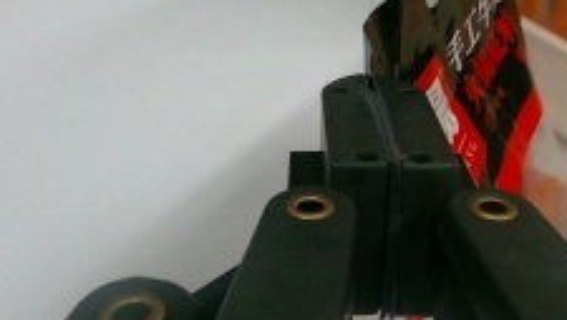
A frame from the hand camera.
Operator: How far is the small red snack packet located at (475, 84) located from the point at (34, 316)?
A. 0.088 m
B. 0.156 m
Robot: B
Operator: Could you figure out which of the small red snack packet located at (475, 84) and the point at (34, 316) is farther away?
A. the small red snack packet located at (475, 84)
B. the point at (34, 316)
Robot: B
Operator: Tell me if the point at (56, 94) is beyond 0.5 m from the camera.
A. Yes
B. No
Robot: B
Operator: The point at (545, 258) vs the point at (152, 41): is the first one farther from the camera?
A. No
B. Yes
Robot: A
